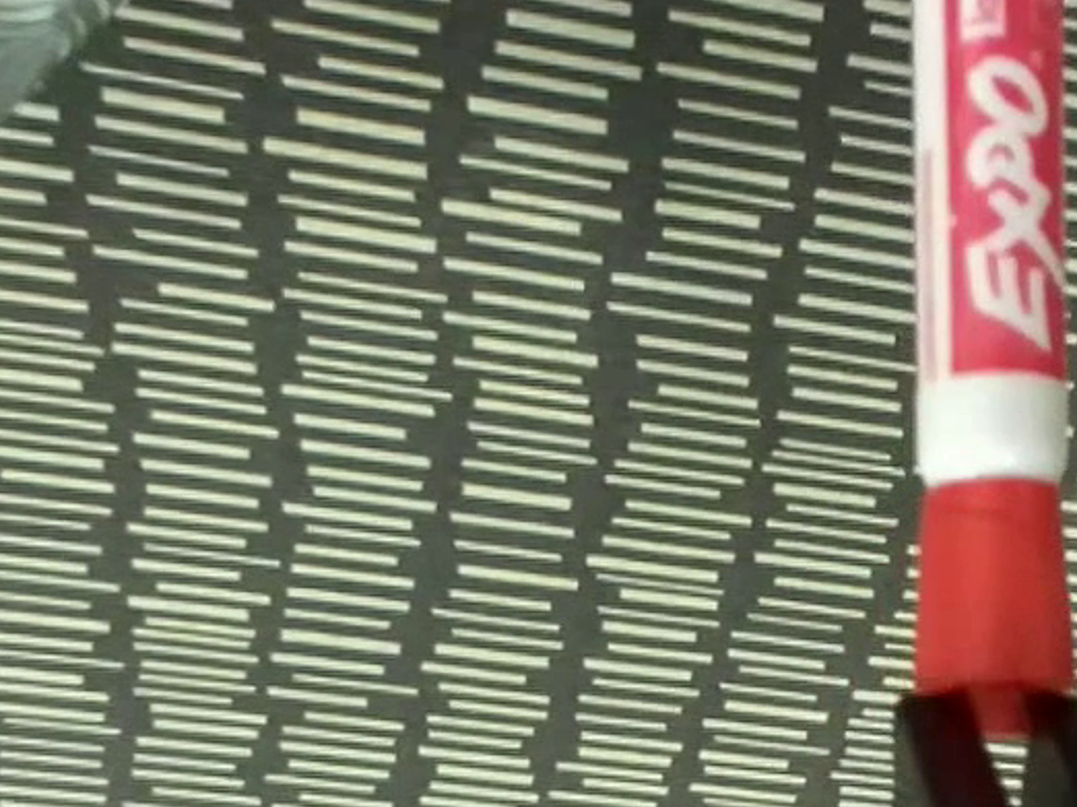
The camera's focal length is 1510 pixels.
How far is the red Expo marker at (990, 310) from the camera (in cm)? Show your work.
Physical size ≈ 1.7 cm
Endpoints: (918, 310), (1064, 310)
Size in the image = 1064 - 918 = 146 px
Depth = focal length * physical size / size in the image = 1510 * 1.7 / 146 = 17.6 cm
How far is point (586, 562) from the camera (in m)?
0.350
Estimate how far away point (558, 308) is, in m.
0.315
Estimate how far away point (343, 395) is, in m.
0.324
